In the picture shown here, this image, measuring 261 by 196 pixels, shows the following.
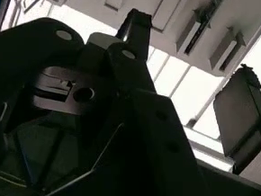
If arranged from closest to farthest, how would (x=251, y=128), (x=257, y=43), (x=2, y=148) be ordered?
1. (x=2, y=148)
2. (x=251, y=128)
3. (x=257, y=43)

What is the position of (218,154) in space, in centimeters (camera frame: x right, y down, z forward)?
(10.2, 6.5, 40.9)

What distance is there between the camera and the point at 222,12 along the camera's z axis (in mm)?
306

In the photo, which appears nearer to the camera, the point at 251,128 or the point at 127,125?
the point at 127,125

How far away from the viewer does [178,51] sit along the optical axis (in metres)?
0.31

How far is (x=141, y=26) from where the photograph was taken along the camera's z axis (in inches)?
5.39

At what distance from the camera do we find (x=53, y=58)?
0.10 metres

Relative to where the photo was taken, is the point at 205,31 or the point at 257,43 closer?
the point at 205,31

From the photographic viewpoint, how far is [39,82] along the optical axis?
10.2 centimetres

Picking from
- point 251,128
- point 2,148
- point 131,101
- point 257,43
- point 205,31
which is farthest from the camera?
point 257,43

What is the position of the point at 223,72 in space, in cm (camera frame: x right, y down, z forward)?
(8.4, -2.3, 31.5)

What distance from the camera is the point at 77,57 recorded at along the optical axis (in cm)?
10.8

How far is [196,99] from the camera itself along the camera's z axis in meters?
0.37

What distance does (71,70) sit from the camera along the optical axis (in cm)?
10.5

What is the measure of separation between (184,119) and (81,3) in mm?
163

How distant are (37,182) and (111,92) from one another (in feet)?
4.04

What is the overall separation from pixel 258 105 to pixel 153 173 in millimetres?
69

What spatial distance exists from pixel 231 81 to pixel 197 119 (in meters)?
0.24

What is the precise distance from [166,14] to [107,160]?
23.1 centimetres

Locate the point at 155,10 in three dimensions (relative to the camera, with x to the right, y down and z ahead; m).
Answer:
(0.022, -0.077, 0.310)

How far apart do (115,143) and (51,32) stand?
0.123ft

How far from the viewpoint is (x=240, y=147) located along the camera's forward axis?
12.7cm

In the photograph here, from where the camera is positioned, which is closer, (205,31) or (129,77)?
(129,77)
